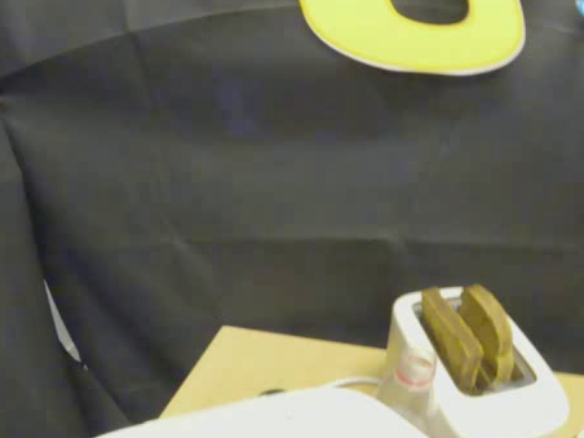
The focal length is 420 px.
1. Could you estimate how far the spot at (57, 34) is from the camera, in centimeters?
About 54.5 centimetres from the camera.
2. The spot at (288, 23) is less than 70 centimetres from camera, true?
yep
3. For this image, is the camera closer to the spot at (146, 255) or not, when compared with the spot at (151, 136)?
nope
